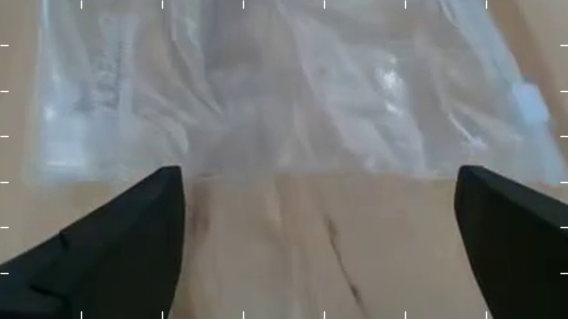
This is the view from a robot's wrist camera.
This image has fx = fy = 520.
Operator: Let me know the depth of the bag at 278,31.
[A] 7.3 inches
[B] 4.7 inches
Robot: A
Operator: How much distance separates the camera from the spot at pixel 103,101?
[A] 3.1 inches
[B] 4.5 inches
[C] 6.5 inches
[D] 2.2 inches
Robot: C
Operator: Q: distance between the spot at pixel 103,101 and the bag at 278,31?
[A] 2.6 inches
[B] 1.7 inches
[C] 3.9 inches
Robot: A
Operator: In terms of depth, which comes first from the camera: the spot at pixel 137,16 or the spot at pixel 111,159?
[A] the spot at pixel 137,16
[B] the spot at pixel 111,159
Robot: B
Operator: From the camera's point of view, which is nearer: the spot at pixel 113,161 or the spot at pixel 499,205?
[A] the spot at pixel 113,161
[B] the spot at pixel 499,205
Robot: B
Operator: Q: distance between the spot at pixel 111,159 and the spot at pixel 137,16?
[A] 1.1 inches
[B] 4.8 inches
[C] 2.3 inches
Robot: C
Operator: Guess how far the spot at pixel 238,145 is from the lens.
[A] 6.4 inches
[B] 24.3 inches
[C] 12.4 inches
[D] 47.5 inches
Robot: A
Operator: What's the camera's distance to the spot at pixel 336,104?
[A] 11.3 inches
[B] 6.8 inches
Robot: B
